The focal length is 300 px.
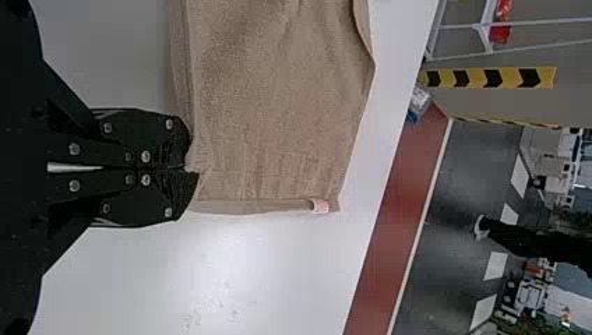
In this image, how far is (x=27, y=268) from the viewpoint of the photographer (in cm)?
10.1

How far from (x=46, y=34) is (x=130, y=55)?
4.8cm

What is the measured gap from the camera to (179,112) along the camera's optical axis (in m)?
0.25

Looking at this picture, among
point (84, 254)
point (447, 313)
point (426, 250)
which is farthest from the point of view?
point (447, 313)

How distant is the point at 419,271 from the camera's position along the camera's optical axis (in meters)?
3.02

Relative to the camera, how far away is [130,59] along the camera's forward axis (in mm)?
224

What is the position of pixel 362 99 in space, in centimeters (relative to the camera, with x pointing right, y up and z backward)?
(8.7, 9.3, -42.6)

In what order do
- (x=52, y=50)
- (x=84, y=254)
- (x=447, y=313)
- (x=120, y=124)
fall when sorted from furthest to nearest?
(x=447, y=313), (x=84, y=254), (x=52, y=50), (x=120, y=124)

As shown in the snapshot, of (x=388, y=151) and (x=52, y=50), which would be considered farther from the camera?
(x=388, y=151)

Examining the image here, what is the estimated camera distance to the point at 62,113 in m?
0.12

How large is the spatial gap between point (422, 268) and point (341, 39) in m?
3.18

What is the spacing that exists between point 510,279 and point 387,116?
30.462 feet

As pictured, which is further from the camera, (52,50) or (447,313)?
(447,313)

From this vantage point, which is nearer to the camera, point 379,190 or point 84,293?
point 84,293

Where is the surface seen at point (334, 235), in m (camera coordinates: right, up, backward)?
(0.050, -0.102, -0.450)

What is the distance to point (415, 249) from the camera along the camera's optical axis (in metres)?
2.83

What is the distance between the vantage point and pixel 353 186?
0.46m

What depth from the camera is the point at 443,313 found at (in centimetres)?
392.2

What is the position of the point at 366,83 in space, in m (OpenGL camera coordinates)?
(0.092, 0.116, -0.423)

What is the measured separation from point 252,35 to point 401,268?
109.47 inches

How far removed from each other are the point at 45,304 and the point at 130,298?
57mm

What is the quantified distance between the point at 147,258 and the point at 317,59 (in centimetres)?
27.6

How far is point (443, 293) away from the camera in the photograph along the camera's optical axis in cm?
376.8
